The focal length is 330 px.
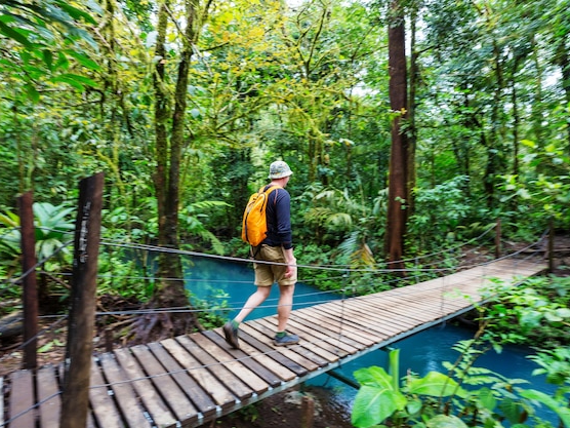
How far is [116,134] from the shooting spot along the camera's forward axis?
13.9 feet

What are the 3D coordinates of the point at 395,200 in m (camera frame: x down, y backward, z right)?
(-0.30, -7.53, 2.46)

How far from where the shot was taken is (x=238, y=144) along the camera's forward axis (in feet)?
16.1

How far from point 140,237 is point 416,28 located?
7.41 m

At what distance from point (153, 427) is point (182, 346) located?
98 centimetres

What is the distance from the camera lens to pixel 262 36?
4239mm

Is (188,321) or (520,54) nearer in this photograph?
(188,321)

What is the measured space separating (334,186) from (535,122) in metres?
5.43

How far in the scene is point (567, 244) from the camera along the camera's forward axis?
23.3ft

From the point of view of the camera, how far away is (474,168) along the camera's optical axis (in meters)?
8.89

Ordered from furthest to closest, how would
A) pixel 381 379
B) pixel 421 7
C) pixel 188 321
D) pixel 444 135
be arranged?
pixel 444 135, pixel 421 7, pixel 188 321, pixel 381 379

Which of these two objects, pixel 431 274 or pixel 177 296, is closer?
pixel 177 296

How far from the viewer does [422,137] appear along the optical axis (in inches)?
351

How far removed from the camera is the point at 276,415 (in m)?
3.61

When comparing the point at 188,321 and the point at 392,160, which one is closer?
the point at 188,321

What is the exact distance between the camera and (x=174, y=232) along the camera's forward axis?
371 cm

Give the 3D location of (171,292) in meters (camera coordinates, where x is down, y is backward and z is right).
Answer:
(0.88, -3.71, -1.28)

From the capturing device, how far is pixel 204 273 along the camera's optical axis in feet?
35.1

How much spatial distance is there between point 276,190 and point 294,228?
26.2ft

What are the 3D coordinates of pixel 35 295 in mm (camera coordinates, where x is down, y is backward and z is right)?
(554, -2224, -1711)

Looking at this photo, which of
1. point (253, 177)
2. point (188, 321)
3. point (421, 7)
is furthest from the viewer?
point (253, 177)

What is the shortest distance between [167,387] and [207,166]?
10.2 meters

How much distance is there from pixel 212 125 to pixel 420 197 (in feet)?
16.2
